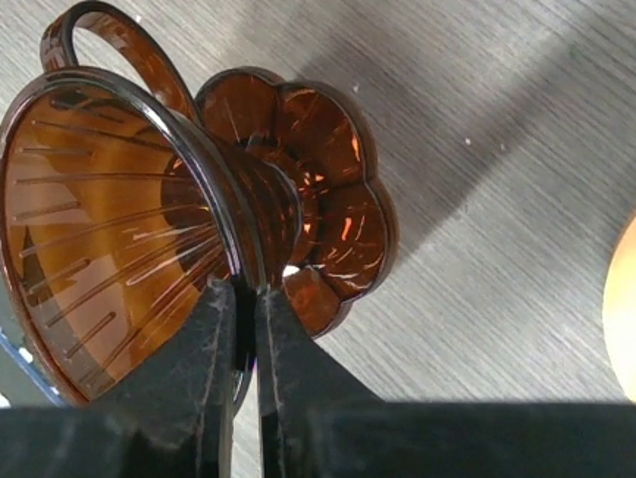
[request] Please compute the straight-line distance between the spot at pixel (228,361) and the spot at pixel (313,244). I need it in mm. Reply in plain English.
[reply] Taking depth into account, the spot at pixel (228,361) and the spot at pixel (313,244) are 95 mm apart.
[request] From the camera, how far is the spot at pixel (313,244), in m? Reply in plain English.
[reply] Along the camera's viewing axis, the spot at pixel (313,244) is 0.189 m out.
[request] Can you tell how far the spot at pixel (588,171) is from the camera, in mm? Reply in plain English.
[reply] The distance between the lens and the spot at pixel (588,171) is 213 mm.
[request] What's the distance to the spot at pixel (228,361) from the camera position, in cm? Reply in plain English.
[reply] The z-distance from the camera to the spot at pixel (228,361) is 9.7 cm.
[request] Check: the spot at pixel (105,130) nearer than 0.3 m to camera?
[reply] Yes
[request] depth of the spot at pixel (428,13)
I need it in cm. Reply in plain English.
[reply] The distance from the camera to the spot at pixel (428,13) is 21.7 cm.
